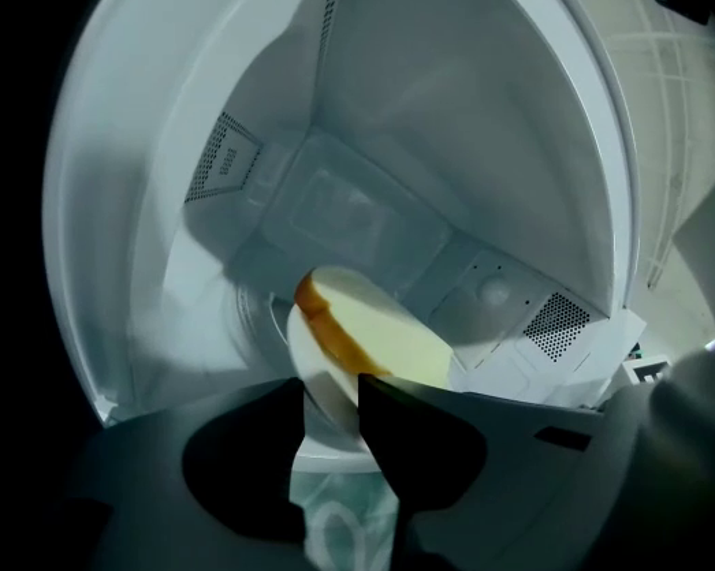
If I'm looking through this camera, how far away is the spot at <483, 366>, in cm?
21.5

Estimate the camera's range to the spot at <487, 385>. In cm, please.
20.3

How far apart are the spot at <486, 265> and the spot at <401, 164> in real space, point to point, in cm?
17.4

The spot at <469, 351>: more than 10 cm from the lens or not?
yes

